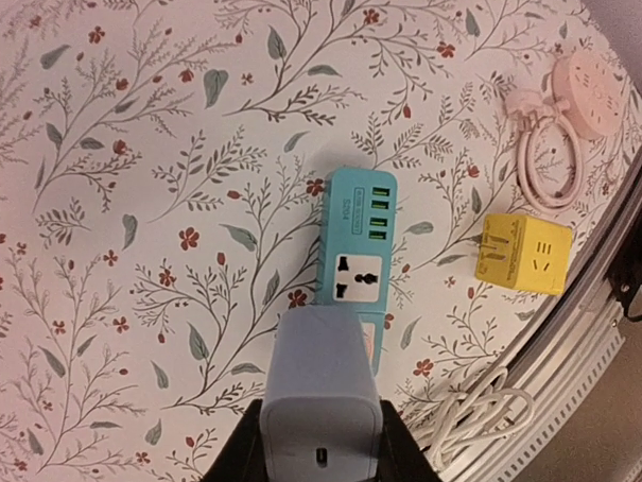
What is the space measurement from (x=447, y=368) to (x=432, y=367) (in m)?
0.02

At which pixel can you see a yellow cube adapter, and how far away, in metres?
(525,253), 0.248 metres

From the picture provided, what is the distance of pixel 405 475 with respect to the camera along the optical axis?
6.1cm

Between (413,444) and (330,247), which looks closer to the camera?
(413,444)

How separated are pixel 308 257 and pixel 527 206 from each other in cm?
21.8

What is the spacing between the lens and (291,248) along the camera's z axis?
0.28 metres

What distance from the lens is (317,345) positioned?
3.54 inches

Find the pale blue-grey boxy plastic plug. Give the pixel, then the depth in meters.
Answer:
[322,375], 0.078 meters

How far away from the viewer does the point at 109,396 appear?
0.26 meters

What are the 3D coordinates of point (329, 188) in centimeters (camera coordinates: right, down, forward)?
(0.6, -3.7, 25.4)

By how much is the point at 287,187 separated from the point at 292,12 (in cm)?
15.3

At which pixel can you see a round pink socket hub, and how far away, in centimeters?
(584,93), 28.7 centimeters

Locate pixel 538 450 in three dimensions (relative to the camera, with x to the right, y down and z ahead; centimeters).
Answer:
(26.6, 25.9, 33.9)

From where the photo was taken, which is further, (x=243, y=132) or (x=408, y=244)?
(x=408, y=244)

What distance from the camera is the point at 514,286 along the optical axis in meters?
0.25

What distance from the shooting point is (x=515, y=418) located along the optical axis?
32.9 centimetres

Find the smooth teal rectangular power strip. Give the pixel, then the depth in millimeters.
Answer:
[358,247], 255 millimeters

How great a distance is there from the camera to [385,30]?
10.94 inches

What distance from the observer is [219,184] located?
0.27 metres
